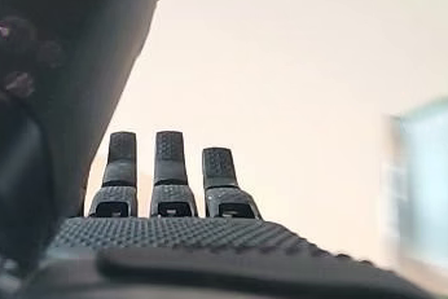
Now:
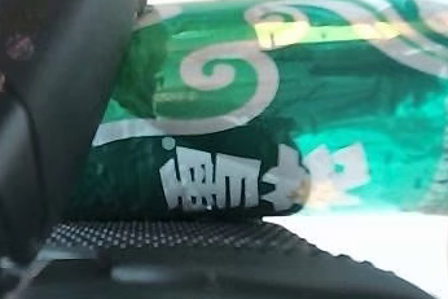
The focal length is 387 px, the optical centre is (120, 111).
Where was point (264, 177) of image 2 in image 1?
out of view
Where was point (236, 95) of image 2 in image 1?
out of view
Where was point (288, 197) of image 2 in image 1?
out of view
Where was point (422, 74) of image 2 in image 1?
out of view
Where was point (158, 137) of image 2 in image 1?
moved
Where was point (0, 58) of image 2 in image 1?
moved
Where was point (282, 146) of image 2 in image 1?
out of view
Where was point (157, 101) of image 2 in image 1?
out of view
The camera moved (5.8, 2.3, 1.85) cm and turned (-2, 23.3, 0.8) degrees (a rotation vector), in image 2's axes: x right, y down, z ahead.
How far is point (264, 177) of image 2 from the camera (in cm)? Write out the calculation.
Same point in image 1: out of view, so can't triangulate
Depth by eye ≈ 8.3 cm
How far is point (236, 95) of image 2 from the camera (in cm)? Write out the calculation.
Same point in image 1: out of view, so can't triangulate
Depth by eye ≈ 7.9 cm
